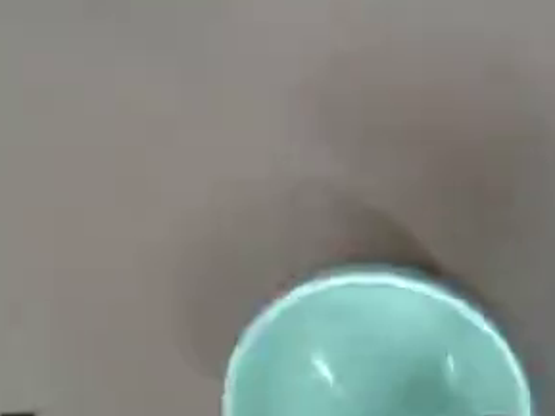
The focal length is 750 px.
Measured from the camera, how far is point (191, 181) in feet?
1.167

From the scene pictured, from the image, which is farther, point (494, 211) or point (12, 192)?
point (12, 192)

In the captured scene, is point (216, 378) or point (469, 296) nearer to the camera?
point (469, 296)

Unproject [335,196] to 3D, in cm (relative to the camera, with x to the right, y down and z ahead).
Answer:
(2.7, -0.6, 34.5)

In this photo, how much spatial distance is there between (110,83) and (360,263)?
14.4cm

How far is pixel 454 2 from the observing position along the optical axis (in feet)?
1.026

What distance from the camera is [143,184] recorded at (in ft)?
1.183

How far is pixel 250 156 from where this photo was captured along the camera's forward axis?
0.347 meters

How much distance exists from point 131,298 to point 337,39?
164mm

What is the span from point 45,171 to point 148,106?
6.4cm

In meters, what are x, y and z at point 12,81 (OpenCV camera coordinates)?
(-0.127, -0.061, 0.359)

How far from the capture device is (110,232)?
37.0 centimetres

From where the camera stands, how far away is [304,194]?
1.139ft

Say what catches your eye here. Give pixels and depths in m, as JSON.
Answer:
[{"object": "small green bowl", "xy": [377, 407], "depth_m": 0.351}]

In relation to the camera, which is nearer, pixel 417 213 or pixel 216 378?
pixel 417 213

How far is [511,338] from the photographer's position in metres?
0.346

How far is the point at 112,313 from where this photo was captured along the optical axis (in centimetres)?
38.2

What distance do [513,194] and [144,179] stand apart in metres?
0.172
